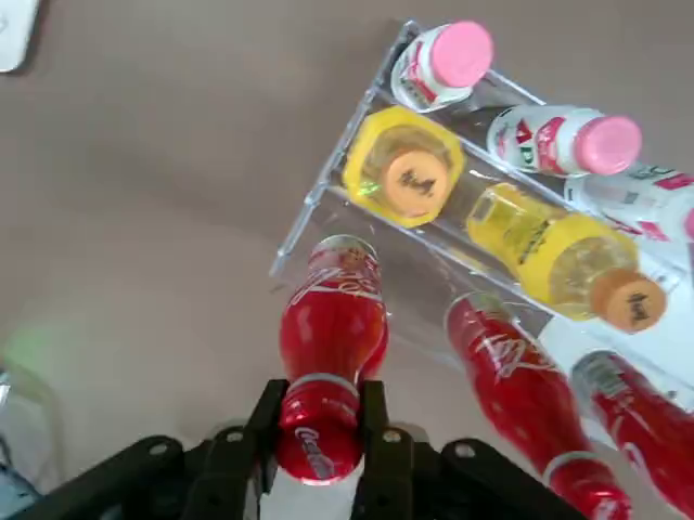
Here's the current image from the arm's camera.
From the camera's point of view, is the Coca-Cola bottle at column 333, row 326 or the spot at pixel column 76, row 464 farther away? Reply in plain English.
Between the spot at pixel column 76, row 464 and the Coca-Cola bottle at column 333, row 326, the more distant from the lens is the spot at pixel column 76, row 464.

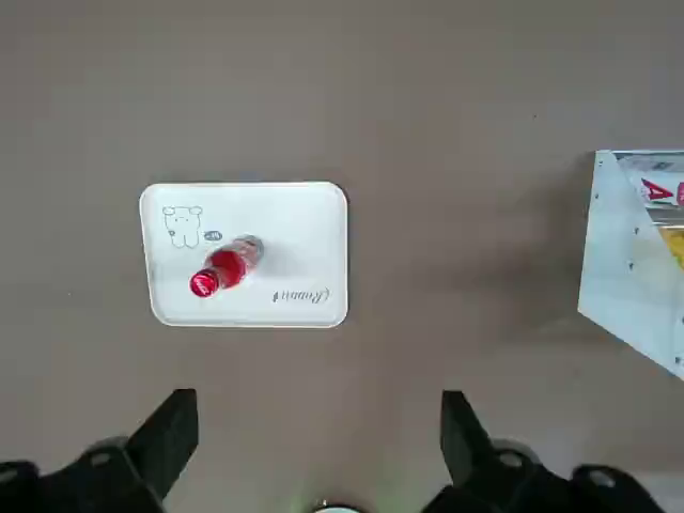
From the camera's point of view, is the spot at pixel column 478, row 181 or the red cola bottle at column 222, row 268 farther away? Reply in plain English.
Between the red cola bottle at column 222, row 268 and the spot at pixel column 478, row 181, the more distant from the lens is the spot at pixel column 478, row 181.

